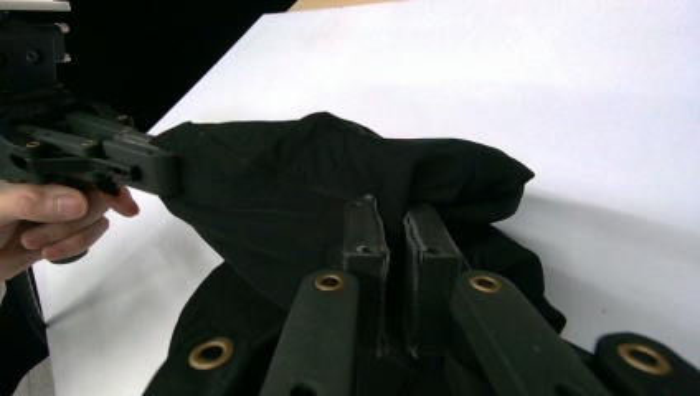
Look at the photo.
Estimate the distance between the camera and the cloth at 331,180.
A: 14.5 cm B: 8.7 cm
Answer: A
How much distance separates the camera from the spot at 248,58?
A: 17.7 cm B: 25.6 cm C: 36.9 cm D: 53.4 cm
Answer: D
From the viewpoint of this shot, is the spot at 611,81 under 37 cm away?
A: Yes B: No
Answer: A
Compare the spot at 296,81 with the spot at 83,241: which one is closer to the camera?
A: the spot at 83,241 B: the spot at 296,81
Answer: A
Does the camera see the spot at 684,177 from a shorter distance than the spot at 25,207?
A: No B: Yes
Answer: B
